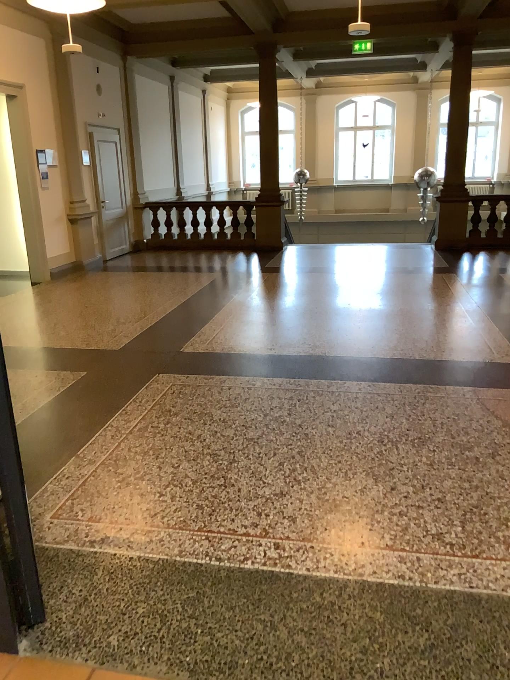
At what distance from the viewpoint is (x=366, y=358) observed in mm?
4477

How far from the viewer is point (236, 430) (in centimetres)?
332

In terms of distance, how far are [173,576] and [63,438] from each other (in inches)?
56.5

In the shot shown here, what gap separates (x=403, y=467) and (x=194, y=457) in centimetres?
109

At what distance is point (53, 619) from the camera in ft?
6.36

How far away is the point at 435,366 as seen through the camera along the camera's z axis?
14.0 ft

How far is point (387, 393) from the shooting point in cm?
382

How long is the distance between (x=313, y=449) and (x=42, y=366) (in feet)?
8.04

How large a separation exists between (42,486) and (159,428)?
0.77m

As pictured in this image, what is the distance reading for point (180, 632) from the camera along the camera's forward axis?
188cm

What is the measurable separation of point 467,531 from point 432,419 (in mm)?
1098

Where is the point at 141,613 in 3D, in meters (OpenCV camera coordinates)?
(-0.39, 0.97, 1.96)

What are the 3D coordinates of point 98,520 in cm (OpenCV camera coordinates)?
(-69, 83, 250)

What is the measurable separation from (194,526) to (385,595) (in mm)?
843

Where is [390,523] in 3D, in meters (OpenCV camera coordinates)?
(0.59, 0.82, 2.42)

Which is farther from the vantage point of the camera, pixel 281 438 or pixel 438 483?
pixel 281 438

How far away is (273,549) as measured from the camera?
228cm

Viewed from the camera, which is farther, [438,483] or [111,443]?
[111,443]

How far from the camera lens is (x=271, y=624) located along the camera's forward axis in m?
1.91

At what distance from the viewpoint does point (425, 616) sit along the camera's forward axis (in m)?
1.93
